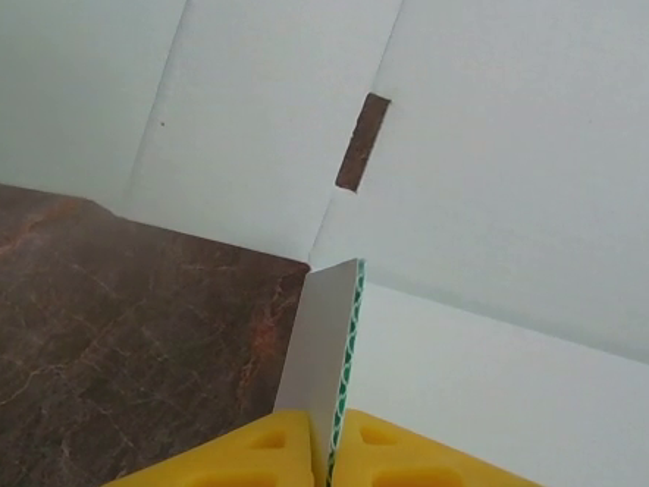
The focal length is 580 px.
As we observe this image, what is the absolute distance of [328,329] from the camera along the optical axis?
0.295ft

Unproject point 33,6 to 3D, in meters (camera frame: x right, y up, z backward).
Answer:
(-0.051, 0.042, -0.099)

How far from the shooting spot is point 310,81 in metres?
0.113

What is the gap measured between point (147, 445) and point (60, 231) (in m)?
0.094

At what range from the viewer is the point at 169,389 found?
21.1cm

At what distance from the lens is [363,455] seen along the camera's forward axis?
0.248ft

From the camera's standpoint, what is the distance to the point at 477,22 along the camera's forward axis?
11.8 centimetres

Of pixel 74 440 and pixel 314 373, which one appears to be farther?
pixel 74 440

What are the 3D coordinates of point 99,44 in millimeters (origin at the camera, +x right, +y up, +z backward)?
(-41, 36, -103)

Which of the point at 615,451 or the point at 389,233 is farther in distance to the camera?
the point at 615,451

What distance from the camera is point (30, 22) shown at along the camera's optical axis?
0.099 meters

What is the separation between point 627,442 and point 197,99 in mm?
134

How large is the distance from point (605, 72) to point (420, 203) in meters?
0.050

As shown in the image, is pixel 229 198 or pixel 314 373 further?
pixel 229 198

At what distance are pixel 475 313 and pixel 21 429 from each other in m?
0.151

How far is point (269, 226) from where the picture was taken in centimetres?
11.6

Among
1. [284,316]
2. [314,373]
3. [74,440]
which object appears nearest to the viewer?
[314,373]

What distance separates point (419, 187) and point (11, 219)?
0.179m

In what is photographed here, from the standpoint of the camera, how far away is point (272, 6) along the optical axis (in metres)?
0.108

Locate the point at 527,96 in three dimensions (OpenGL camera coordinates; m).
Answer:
(0.044, 0.032, -0.124)

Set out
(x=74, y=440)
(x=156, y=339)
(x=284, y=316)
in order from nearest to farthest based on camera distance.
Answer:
(x=74, y=440)
(x=156, y=339)
(x=284, y=316)

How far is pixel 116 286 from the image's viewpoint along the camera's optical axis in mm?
226
